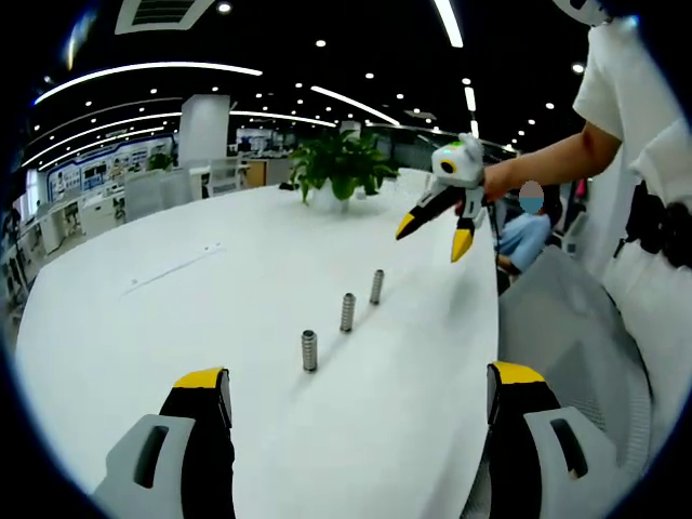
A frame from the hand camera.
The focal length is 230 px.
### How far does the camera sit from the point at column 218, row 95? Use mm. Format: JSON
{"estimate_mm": 3719}

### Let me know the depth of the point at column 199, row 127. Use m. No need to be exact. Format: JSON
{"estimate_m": 3.76}

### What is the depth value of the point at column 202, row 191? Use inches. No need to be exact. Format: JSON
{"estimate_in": 94}

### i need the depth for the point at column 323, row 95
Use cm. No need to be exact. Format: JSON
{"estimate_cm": 465}

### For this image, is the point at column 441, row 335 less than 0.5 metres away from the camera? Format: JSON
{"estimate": true}

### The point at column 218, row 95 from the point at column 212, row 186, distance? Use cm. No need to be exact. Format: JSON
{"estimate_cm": 363}

